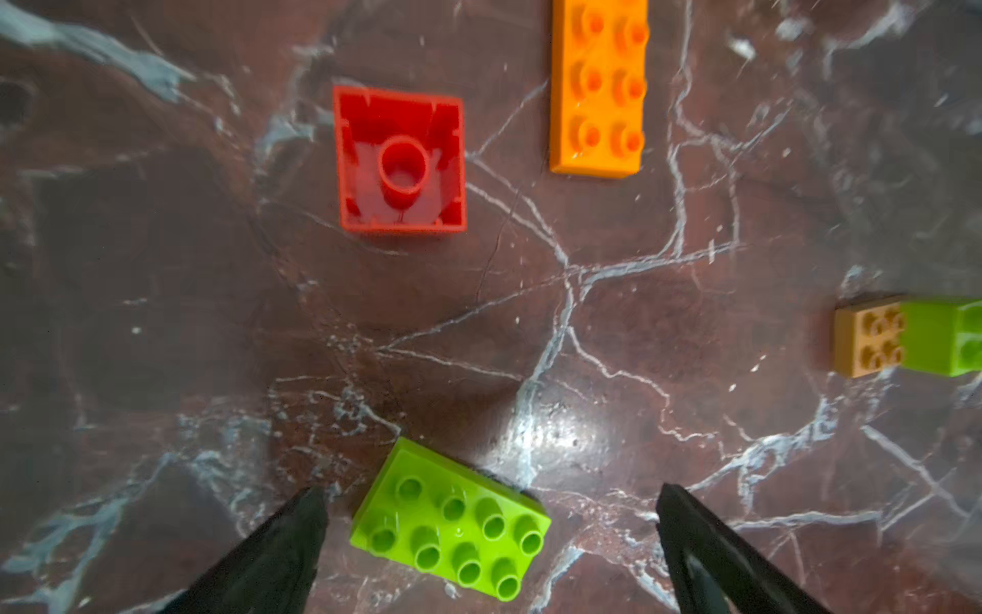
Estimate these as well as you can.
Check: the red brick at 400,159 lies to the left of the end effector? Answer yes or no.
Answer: Yes
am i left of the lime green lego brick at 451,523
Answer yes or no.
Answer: No
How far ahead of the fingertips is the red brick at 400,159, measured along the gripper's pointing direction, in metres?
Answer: 0.040 metres
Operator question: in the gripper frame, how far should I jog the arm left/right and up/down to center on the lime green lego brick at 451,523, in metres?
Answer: Left: 0.012 metres / down: 0.021 metres
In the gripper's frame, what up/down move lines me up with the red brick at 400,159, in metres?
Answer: Up: 0.079 metres
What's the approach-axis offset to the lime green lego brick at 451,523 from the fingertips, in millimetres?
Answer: 7 millimetres
